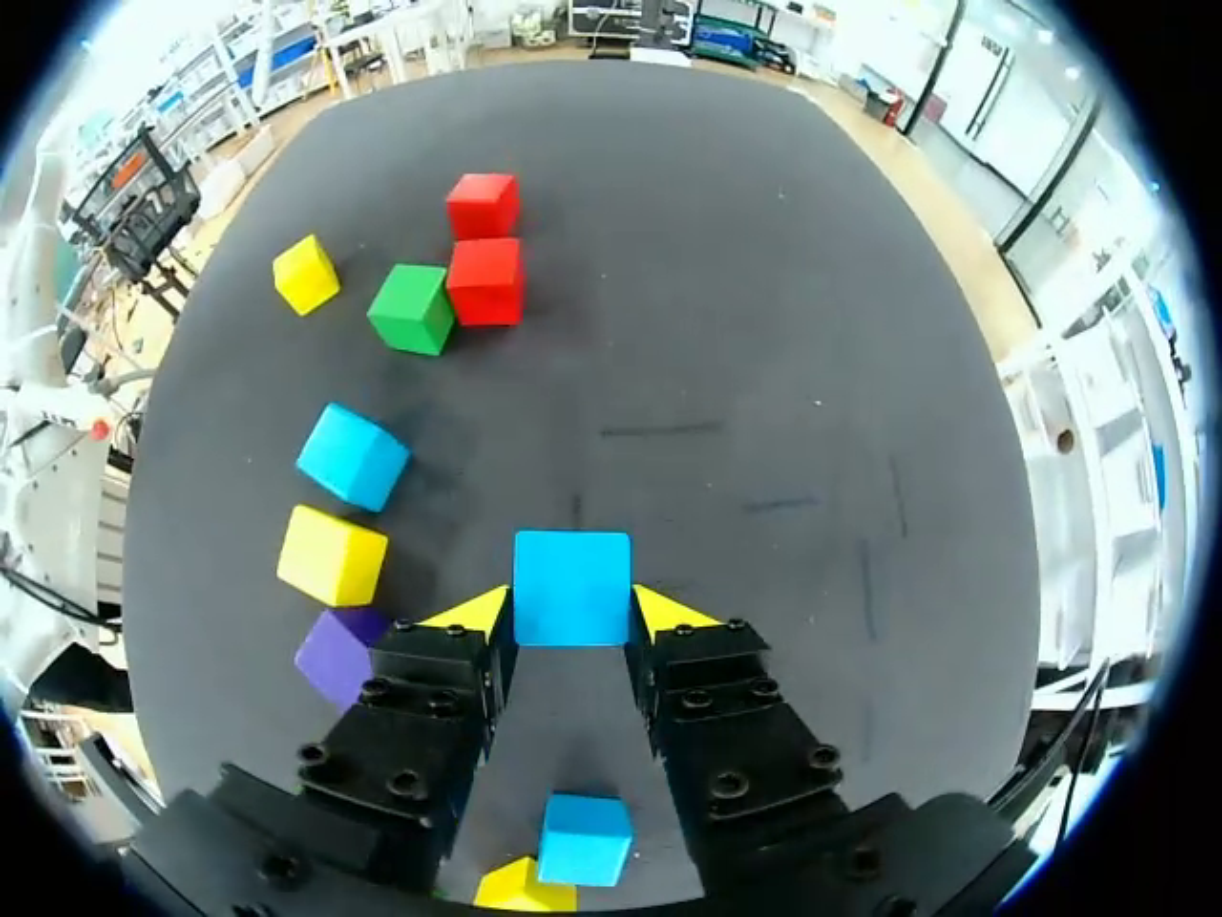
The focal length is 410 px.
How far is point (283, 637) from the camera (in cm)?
13.2
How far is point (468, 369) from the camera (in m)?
0.18
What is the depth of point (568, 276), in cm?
19.5
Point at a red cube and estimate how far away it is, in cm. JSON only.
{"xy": [485, 281], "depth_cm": 15.8}
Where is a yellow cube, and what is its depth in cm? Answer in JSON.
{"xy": [333, 554], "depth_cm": 11.8}
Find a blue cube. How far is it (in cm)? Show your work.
Location: (569, 574)
Edges: (514, 589), (629, 589)
Apparent size = 629 - 514 = 115 px
True size ≈ 2.9 cm
Depth = focal length * true size / apparent size = 410 * 2.9 / 115 = 10.3 cm
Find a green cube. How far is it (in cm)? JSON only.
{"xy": [409, 314], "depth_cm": 15.3}
